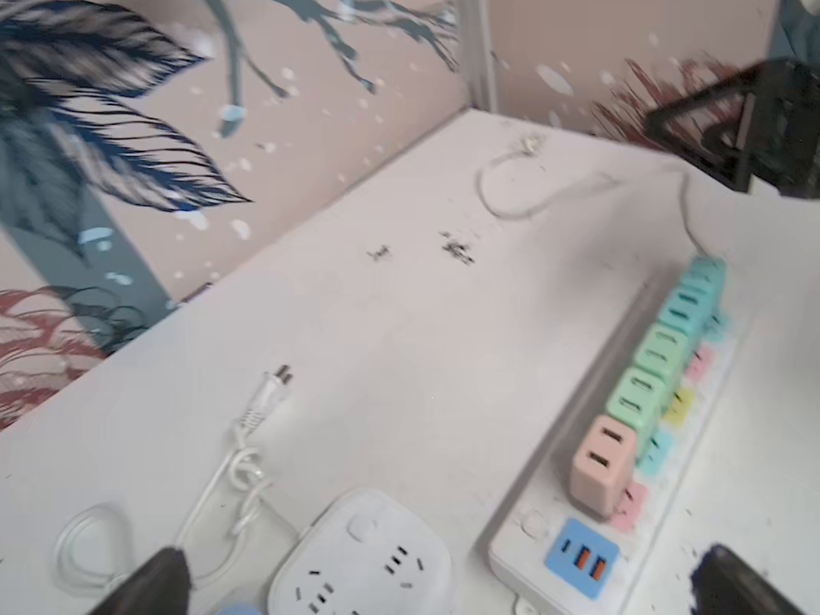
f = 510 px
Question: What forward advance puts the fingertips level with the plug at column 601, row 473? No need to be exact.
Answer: about 15 centimetres

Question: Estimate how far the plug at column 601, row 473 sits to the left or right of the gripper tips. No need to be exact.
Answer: right 10 centimetres

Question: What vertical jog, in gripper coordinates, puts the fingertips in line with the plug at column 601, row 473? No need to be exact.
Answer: down 14 centimetres

